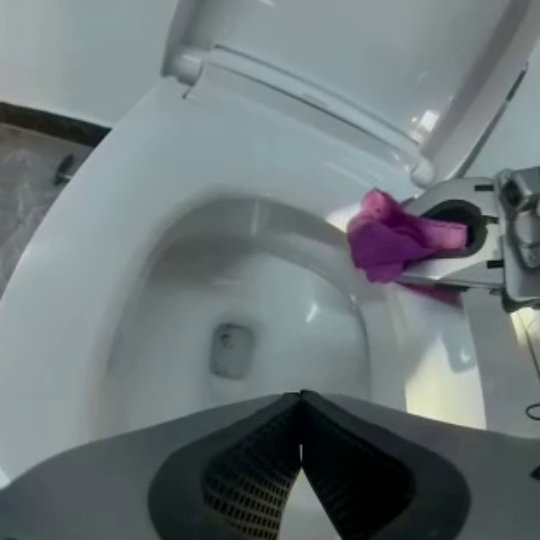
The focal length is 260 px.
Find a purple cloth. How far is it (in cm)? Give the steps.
Position in the image: (386, 235)
Edge pixels: (389, 282), (415, 215)
Apparent size = √((415 − 389)² + (282 − 215)²) = 72 px
True size ≈ 5.8 cm
Distance = focal length × true size ÷ apparent size = 260 × 5.8 ÷ 72 = 20.9 cm
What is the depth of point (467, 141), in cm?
31.3
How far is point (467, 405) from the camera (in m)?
0.19
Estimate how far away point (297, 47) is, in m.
0.27
